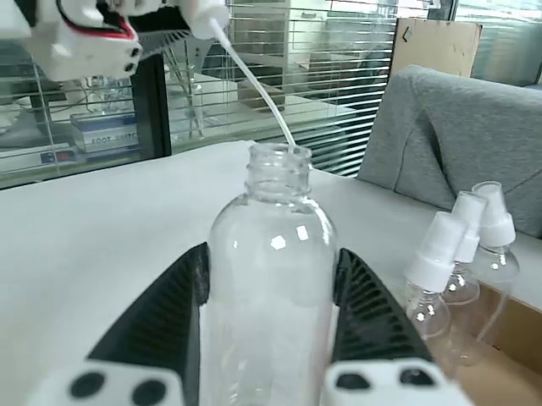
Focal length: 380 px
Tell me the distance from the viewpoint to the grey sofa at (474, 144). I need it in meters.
approximately 0.402 m
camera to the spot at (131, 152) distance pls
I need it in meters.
approximately 0.696 m
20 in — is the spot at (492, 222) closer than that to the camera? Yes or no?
yes
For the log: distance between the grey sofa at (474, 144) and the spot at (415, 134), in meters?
approximately 0.064 m
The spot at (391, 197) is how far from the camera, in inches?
approximately 23.1 in
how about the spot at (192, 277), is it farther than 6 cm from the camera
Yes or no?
yes
